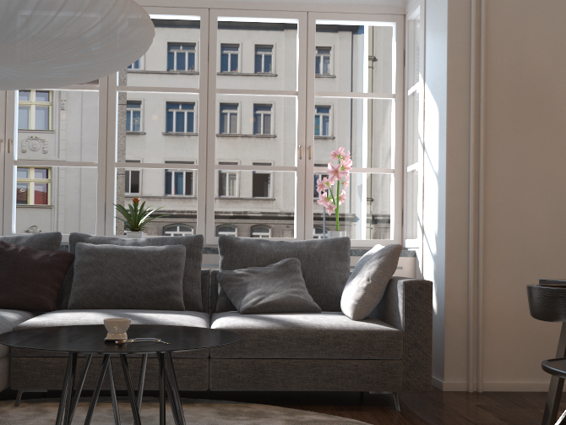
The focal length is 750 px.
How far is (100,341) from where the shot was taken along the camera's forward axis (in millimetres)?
2398

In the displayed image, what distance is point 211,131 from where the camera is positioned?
5.19 m

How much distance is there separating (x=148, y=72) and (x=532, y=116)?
5885 centimetres

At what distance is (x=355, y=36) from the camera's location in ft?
192

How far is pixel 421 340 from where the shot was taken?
12.2 ft

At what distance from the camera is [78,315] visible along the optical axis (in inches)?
150

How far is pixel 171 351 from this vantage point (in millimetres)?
2235

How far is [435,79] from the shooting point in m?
4.61

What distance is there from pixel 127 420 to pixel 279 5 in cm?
316

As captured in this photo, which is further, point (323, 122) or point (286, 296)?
point (323, 122)

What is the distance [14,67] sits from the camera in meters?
2.77

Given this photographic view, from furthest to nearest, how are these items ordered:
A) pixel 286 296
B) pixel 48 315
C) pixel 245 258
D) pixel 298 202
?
1. pixel 298 202
2. pixel 245 258
3. pixel 286 296
4. pixel 48 315

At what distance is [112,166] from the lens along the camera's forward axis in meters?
5.12

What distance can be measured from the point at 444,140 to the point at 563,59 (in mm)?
842

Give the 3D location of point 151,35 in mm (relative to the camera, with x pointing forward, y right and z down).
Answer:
(2866, -503, -678)

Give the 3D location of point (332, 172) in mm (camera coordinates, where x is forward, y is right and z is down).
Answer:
(5009, 328, -263)

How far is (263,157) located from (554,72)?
55203 mm

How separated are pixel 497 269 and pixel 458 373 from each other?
64 centimetres

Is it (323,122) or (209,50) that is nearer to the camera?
(209,50)

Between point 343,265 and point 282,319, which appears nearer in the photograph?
point 282,319

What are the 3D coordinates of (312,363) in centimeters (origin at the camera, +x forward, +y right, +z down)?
(365, 14, 74)

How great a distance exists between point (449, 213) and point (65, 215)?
58517 millimetres

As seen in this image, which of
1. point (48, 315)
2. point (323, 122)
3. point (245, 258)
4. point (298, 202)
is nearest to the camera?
point (48, 315)
